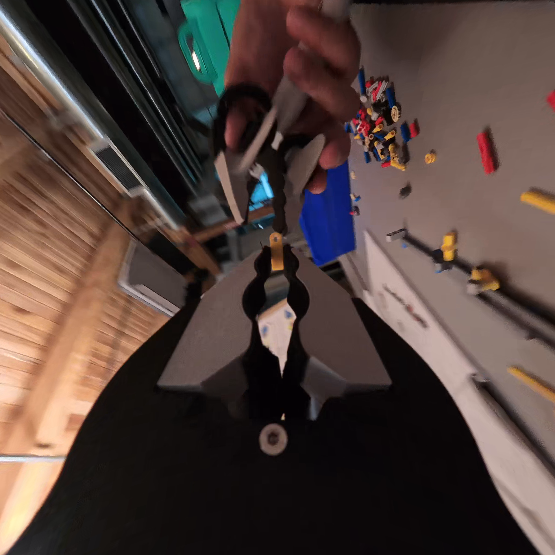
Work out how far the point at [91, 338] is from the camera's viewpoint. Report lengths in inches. 94.5 in
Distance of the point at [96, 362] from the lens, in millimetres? 2782 mm
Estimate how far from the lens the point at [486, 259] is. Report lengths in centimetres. 16.7 cm
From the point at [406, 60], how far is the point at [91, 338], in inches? 122.3 in
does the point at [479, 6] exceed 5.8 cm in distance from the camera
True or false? True
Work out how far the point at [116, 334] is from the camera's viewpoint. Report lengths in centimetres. 316.1 cm
